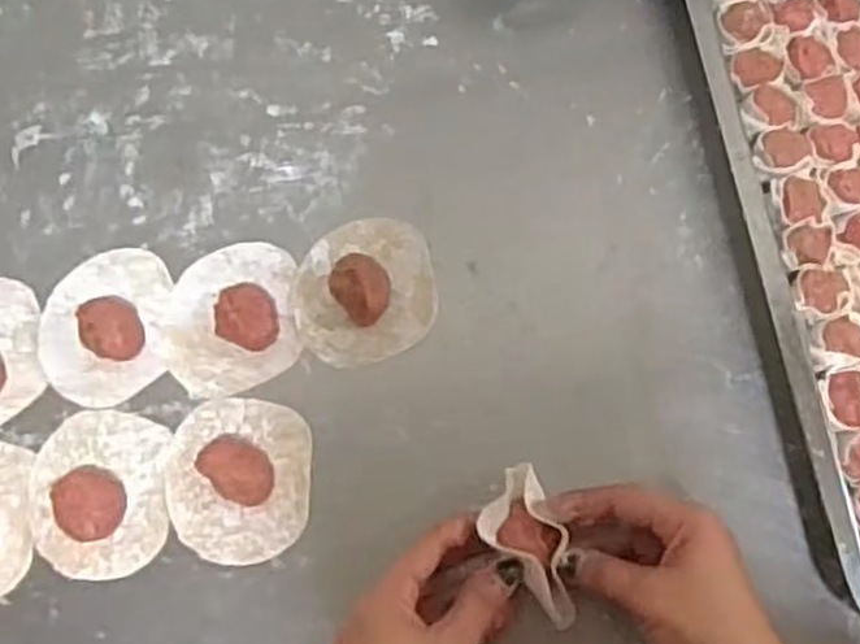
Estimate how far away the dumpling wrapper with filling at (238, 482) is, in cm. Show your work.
Edge pixels: (238, 398), (238, 567)
Physical size: about 9.0 cm
Size in pixels = 567 - 398 = 169 px
Focal length: about 930 px
Depth = focal length * physical size / size in pixels = 930 * 9.0 / 169 = 49.5 cm
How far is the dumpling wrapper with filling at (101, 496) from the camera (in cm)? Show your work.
Edge pixels: (100, 410), (100, 582)
Physical size: about 9.2 cm
Size in pixels = 582 - 410 = 172 px
Depth = focal length * physical size / size in pixels = 930 * 9.2 / 172 = 49.7 cm
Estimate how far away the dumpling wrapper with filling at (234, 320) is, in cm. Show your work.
Edge pixels: (236, 244), (236, 395)
Physical size: about 8.5 cm
Size in pixels = 395 - 244 = 151 px
Depth = focal length * physical size / size in pixels = 930 * 8.5 / 151 = 52.4 cm
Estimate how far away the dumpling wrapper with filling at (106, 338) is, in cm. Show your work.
Edge pixels: (106, 251), (105, 408)
Physical size: about 8.8 cm
Size in pixels = sqrt((106 - 105)^2 + (408 - 251)^2) = 157 px
Depth = focal length * physical size / size in pixels = 930 * 8.8 / 157 = 52.1 cm
